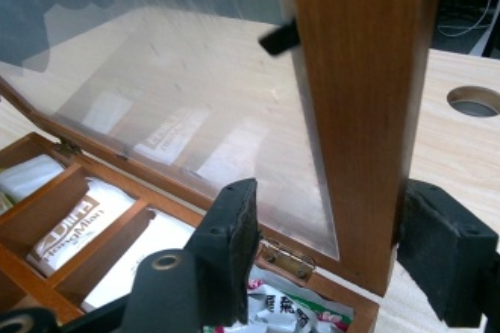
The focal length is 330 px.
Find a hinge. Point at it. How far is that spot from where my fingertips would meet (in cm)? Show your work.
Where the fingertips would meet: at (325, 200), depth ≈ 11.2 cm
Hinge: at (279, 259), depth ≈ 14.5 cm
Forward = object depth − fingertip depth = 14.5 − 11.2 = 3.3 cm
Right of the fingertips ≈ -1.8 cm
Down from the fingertips ≈ 2.8 cm
Total distance = √(forward² + right² + down²) = √(3.3² + (-1.8)² + 2.8²) = 4.7 cm
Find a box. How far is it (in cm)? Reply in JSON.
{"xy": [300, 123], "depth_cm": 7.4}
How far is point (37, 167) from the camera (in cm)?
21.3
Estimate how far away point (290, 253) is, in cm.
14.7
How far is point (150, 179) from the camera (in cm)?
18.4
